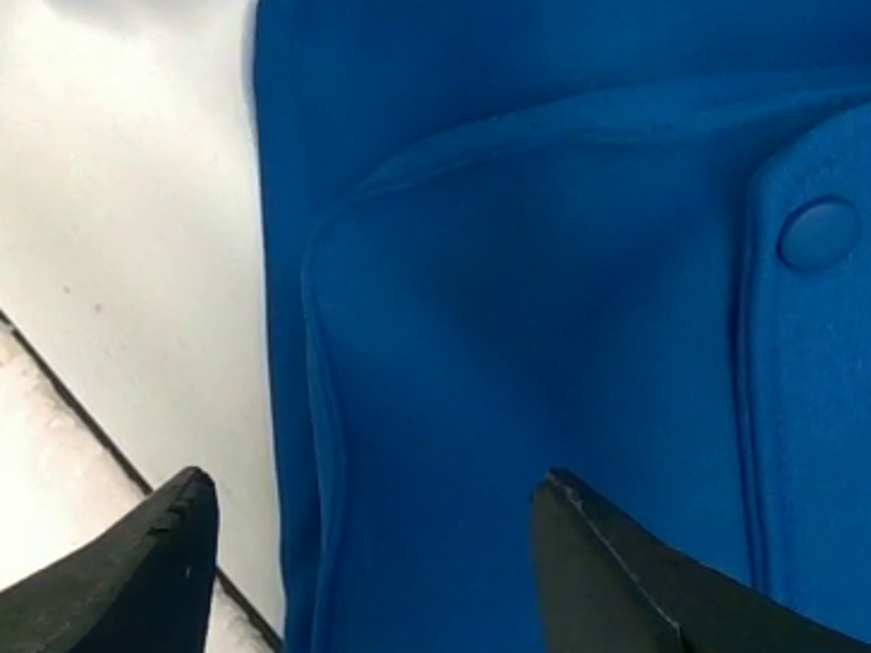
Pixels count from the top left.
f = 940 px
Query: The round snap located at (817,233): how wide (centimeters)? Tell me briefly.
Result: About 1.6cm across.
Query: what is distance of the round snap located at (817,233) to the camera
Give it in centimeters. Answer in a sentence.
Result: Its depth is about 17.7cm.
